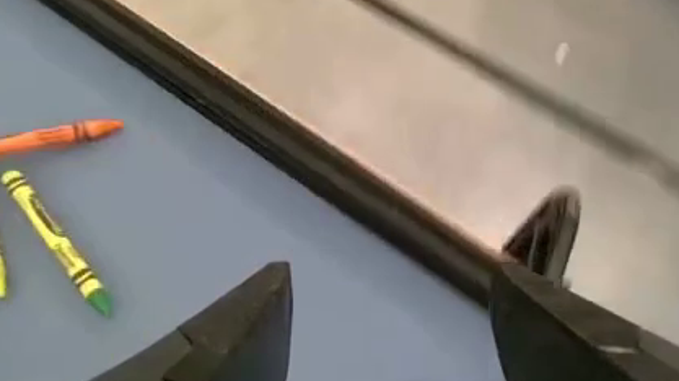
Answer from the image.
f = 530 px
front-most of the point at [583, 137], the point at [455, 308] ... point at [455, 308]
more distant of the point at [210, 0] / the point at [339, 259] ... point at [210, 0]
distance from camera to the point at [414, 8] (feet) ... 6
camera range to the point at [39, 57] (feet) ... 1
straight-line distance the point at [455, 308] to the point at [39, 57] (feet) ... 1
